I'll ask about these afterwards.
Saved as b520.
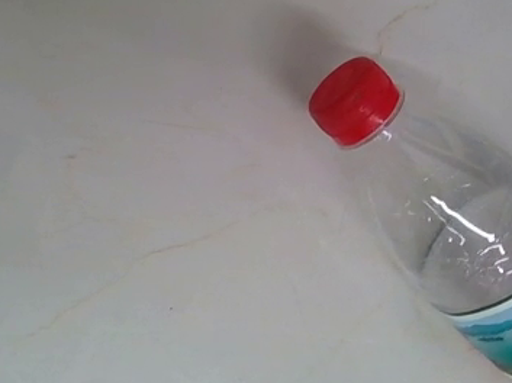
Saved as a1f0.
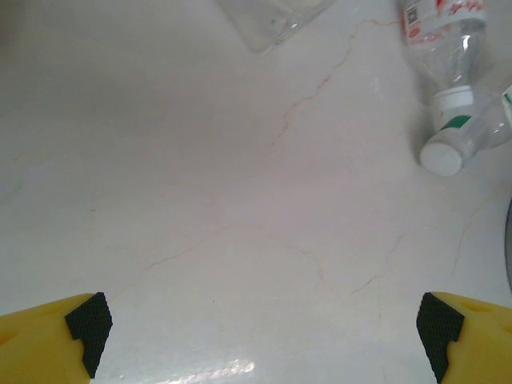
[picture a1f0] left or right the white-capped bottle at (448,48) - Right
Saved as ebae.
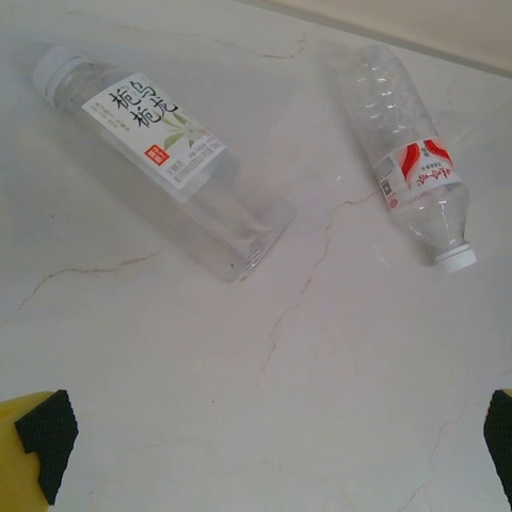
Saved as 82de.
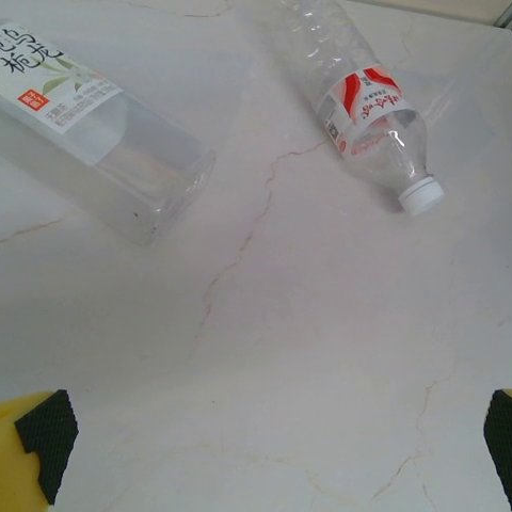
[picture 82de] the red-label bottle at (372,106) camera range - 0.32 m
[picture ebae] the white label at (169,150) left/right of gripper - Left
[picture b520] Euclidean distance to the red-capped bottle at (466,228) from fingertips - 0.20 m
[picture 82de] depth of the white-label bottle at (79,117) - 0.24 m
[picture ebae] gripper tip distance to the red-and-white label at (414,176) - 0.32 m
